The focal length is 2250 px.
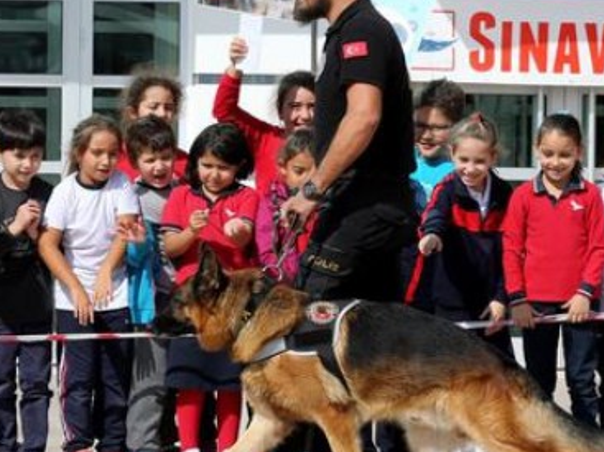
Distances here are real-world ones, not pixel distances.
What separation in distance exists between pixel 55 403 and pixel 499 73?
11.6 ft

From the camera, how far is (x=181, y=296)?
868 centimetres

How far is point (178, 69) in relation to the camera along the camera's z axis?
1433 cm

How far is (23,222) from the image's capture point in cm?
972

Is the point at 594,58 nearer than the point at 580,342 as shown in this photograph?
No

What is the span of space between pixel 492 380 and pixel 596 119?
6.18m

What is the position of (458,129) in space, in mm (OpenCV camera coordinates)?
(693, -430, 9991)

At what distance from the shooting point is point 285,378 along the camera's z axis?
852 cm

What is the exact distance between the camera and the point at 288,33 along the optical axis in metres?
14.0

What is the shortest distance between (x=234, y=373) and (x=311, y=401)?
131 cm

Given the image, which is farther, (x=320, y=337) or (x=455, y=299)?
(x=455, y=299)

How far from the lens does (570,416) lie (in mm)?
8611

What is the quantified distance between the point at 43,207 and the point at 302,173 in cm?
115

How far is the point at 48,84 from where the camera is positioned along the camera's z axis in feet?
47.1

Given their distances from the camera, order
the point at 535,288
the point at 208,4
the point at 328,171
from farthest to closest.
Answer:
the point at 208,4 > the point at 535,288 > the point at 328,171

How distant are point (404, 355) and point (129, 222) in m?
1.75

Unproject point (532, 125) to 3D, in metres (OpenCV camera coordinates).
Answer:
(1.47, -0.64, 14.36)

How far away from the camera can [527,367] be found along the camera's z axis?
10.0 m

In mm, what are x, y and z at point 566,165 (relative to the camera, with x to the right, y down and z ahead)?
(1169, -269, 9947)

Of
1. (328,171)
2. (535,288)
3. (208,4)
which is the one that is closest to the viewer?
(328,171)

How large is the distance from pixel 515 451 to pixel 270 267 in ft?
5.13

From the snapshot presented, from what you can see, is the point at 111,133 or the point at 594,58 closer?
the point at 111,133

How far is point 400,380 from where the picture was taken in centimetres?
850
